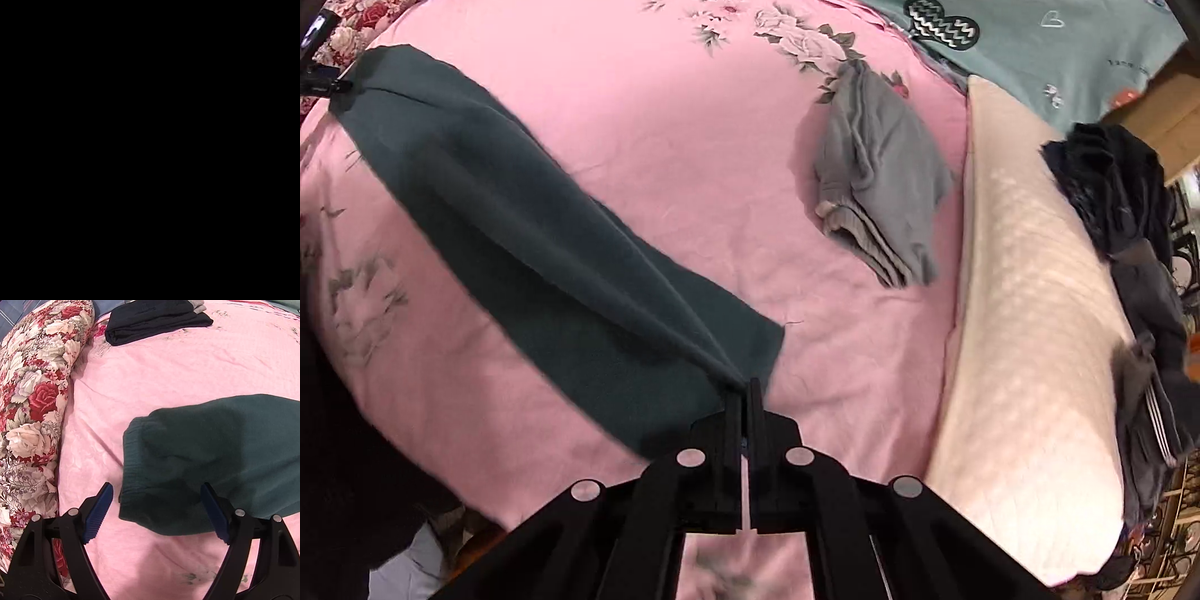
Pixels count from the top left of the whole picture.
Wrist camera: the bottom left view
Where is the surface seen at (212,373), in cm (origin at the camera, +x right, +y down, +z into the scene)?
(8.8, -10.8, 16.7)

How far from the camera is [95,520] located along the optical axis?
82mm

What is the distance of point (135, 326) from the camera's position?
0.198 metres

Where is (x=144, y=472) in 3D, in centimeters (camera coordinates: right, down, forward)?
(-0.5, 2.2, 13.7)

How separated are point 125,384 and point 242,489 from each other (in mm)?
207

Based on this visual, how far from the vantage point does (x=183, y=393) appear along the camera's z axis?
17.1cm

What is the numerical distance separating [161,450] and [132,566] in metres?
0.142

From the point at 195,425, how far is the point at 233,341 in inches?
8.23

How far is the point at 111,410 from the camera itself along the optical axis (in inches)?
7.63

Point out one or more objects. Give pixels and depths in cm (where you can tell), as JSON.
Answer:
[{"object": "pink bedsheet", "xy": [179, 369], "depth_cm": 18.3}, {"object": "rolled floral quilt", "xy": [24, 415]}]

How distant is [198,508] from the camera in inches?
4.61

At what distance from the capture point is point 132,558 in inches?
5.06

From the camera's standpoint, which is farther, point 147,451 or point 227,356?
point 227,356

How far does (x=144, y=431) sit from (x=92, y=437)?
3.54 inches

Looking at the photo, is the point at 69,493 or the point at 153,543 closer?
the point at 153,543

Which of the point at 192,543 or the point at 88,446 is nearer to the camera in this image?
the point at 192,543

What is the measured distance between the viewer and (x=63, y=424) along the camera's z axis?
0.232 metres

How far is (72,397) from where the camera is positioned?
9.48 inches
